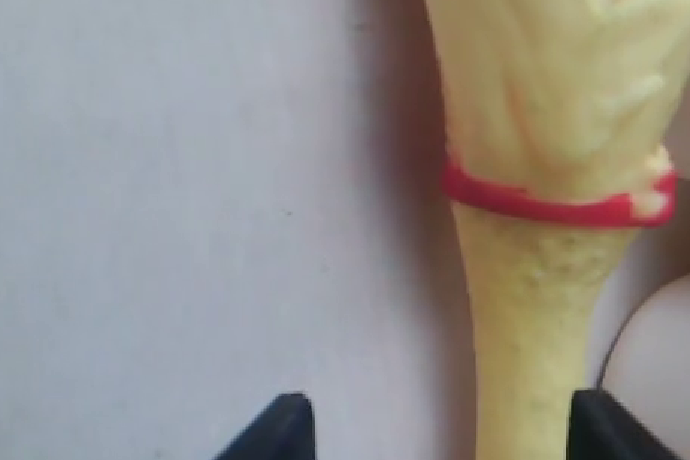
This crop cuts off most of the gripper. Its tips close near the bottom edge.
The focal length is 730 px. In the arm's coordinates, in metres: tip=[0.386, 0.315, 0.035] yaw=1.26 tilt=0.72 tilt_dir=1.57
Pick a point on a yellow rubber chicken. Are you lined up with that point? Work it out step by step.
Yellow rubber chicken: pixel (569, 24)
Going straight down, the gripper lands at: (294, 369)
Gap right in the image: about 0.015 m
Gap up in the image: about 0.067 m
Image right, in the arm's axes = (cos(yaw), sin(yaw)) = (cos(1.26), sin(1.26)) = (0.306, 0.952)
Image up, in the arm's axes = (-sin(yaw), cos(yaw)) = (-0.952, 0.306)
Move = gap right * image right + gap up * image up = 0.015 * (0.306, 0.952) + 0.067 * (-0.952, 0.306) = (-0.059, 0.035) m
New position = tip + move = (0.386, 0.315) + (-0.059, 0.035) = (0.327, 0.350) m
Distance to move = sqrt((-0.059)^2 + 0.035^2) = 0.069 m
Lined up (within 0.02 m)? 0.069 >= 0.02, so no
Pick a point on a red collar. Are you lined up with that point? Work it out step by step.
Red collar: pixel (613, 212)
Going straight down, the gripper lands at: (294, 369)
Gap right in the image: about 0.036 m
Gap up in the image: about 0.037 m
Image right, in the arm's axes = (cos(yaw), sin(yaw)) = (cos(1.26), sin(1.26)) = (0.306, 0.952)
Image up, in the arm's axes = (-sin(yaw), cos(yaw)) = (-0.952, 0.306)
Move = gap right * image right + gap up * image up = 0.036 * (0.306, 0.952) + 0.037 * (-0.952, 0.306) = (-0.024, 0.046) m
New position = tip + move = (0.386, 0.315) + (-0.024, 0.046) = (0.362, 0.361) m
Distance to move = sqrt((-0.024)^2 + 0.046^2) = 0.052 m
Lined up (within 0.02 m)? 0.052 >= 0.02, so no
